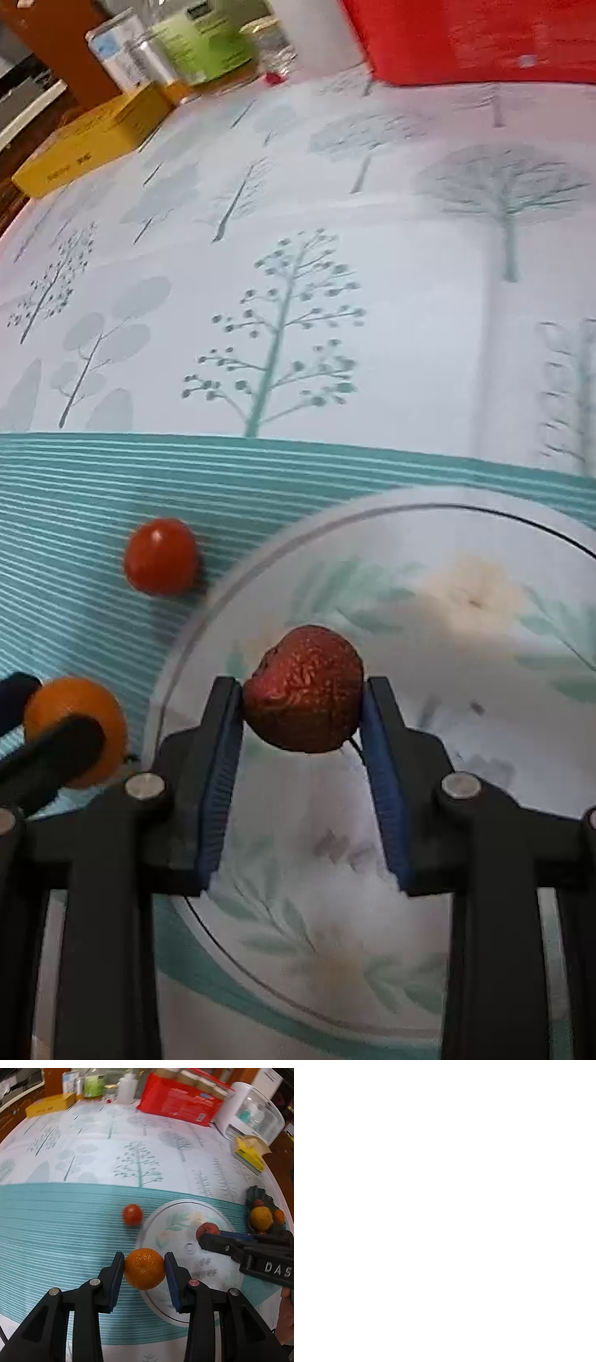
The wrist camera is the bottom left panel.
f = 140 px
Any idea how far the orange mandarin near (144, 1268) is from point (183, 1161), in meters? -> Around 0.244 m.
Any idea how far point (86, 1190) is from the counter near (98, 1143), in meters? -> Around 0.125 m.
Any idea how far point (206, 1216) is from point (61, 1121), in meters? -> Around 0.433 m.
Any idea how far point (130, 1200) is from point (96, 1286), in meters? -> Around 0.148 m.
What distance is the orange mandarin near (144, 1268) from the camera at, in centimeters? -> Its depth is about 10.7 cm.
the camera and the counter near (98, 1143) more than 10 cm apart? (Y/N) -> Y
